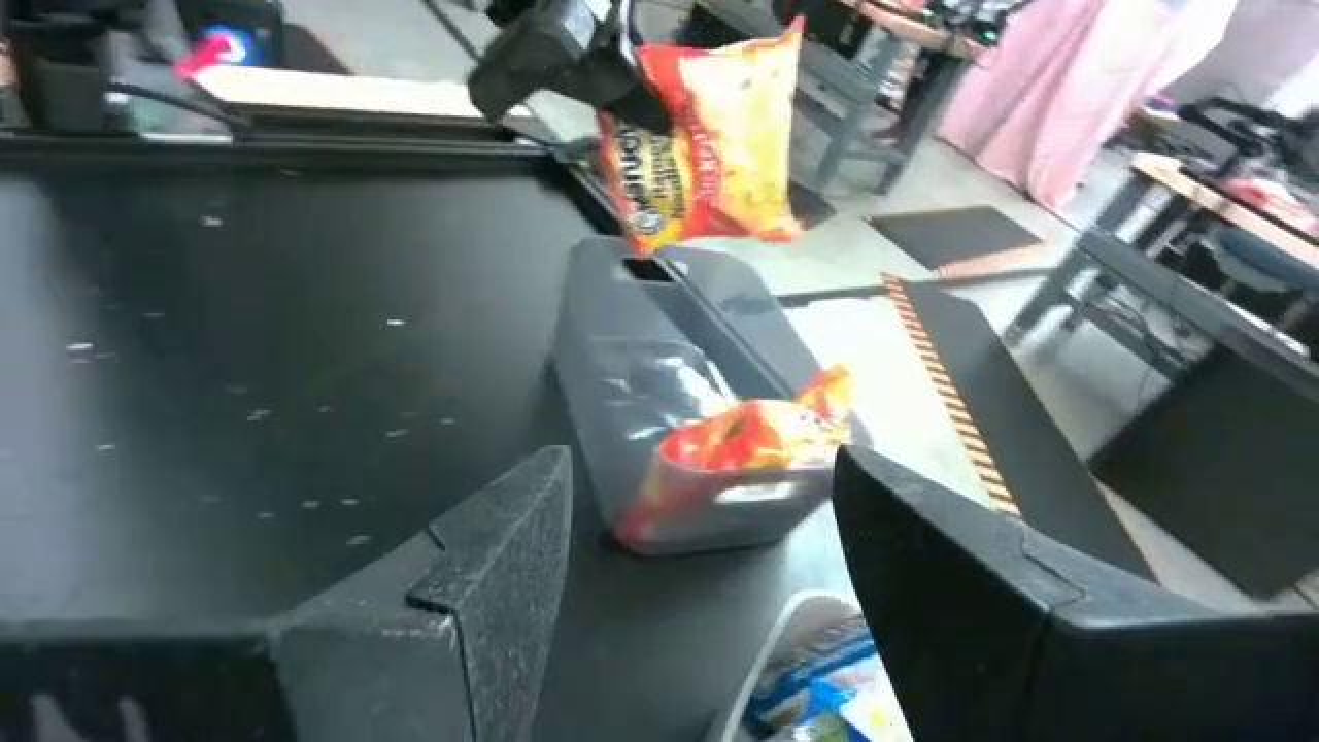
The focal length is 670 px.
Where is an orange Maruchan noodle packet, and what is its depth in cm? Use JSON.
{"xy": [697, 178], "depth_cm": 36.8}
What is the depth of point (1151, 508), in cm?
208.1
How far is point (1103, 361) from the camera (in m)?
2.828
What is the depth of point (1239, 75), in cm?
317.6
